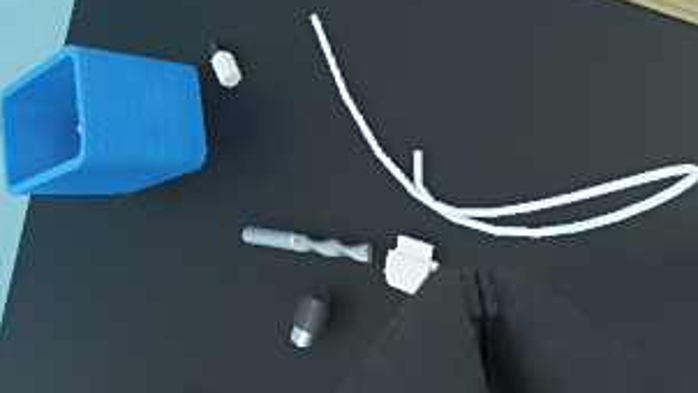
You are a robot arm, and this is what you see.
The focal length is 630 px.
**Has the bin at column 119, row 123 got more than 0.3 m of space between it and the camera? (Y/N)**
Y

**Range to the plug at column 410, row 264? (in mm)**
334 mm

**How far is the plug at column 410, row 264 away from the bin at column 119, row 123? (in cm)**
22.1 cm

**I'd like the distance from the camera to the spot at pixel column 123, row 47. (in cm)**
55.0 cm

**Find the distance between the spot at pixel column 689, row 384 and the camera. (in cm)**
25.0 cm

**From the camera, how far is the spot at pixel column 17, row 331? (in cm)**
70.2 cm

